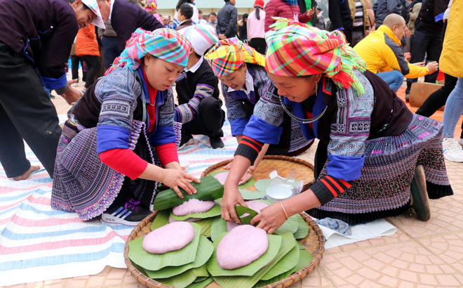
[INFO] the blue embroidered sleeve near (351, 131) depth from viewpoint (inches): 49.0
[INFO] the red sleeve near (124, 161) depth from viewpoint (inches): 52.9
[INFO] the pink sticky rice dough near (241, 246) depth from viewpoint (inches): 46.7
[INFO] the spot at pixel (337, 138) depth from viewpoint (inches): 49.7
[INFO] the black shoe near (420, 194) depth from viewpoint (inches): 59.0
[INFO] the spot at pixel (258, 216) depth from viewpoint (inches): 50.2
